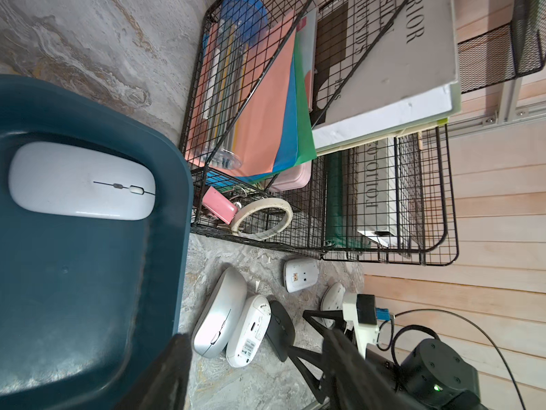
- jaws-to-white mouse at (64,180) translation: Left by 15.8 centimeters, up by 2.2 centimeters, forward by 11.8 centimeters
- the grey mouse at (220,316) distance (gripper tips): 22.5 centimeters
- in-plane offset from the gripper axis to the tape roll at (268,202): Right by 1.5 centimeters, down by 4.0 centimeters
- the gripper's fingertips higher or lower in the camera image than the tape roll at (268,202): Lower
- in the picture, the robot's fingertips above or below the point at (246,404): Above
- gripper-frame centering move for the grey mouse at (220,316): Left by 4.7 centimeters, down by 16.4 centimeters
